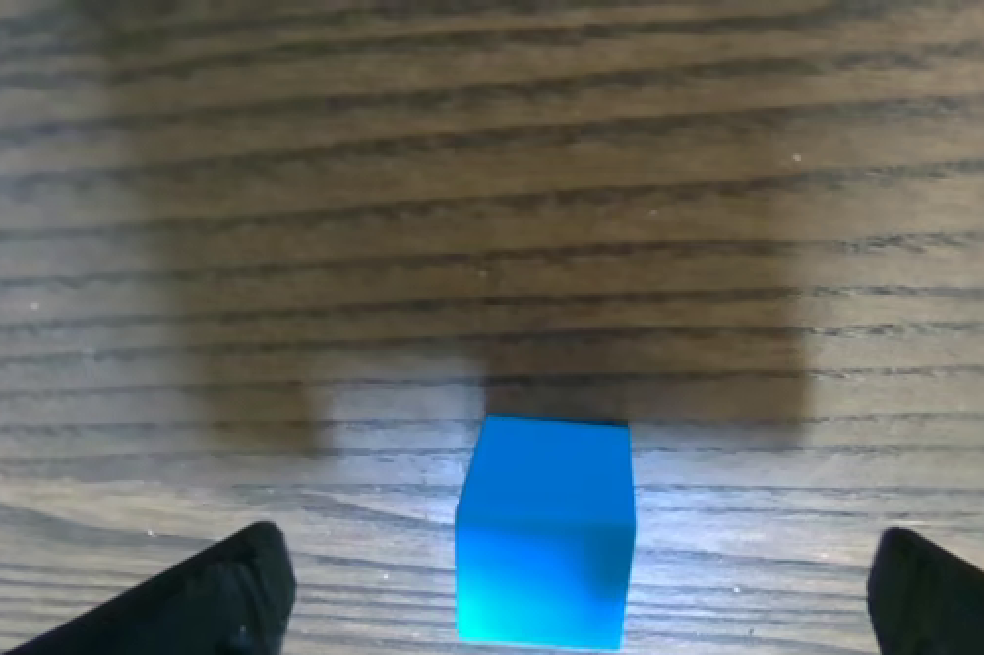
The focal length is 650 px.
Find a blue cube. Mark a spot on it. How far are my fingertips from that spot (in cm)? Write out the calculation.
Where the fingertips would meet: pixel (583, 559), depth: about 9.9 cm
Blue cube: pixel (544, 532), depth: about 9.2 cm
Forward = object depth - fingertip depth = 9.2 - 9.9 = -0.7 cm
Right of the fingertips: about -0.6 cm
Down from the fingertips: about -0.6 cm
Distance = sqrt(forward^2 + right^2 + down^2) = sqrt((-0.7)^2 + (-0.6)^2 + (-0.6)^2) = 1.1 cm
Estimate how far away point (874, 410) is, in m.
0.116
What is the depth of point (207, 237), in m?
0.103
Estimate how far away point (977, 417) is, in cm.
11.8
